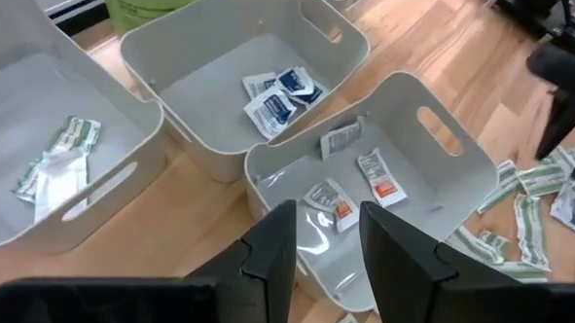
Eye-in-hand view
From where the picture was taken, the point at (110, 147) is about 29.0 centimeters away.
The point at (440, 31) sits 46.3 centimeters from the camera.
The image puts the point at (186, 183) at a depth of 29.3 centimeters.
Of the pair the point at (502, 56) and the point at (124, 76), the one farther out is the point at (502, 56).
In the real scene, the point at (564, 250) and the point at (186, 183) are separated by 41.8 centimeters, point to point.
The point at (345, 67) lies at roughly 33.5 centimeters from the camera.
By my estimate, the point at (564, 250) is 34.1 centimeters from the camera.
